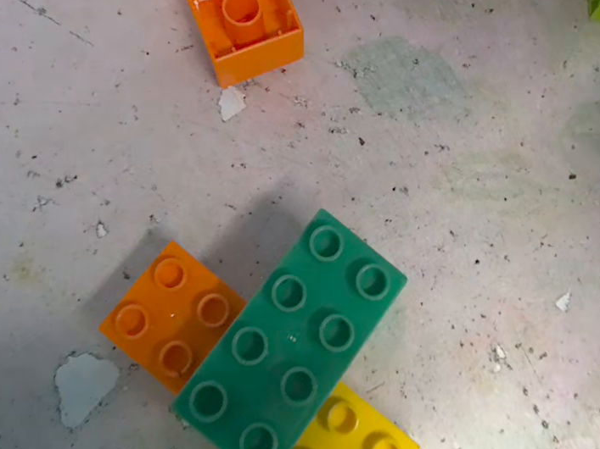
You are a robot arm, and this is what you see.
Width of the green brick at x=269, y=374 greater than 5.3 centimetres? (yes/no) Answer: no
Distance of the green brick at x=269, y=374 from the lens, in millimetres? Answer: ~150 millimetres
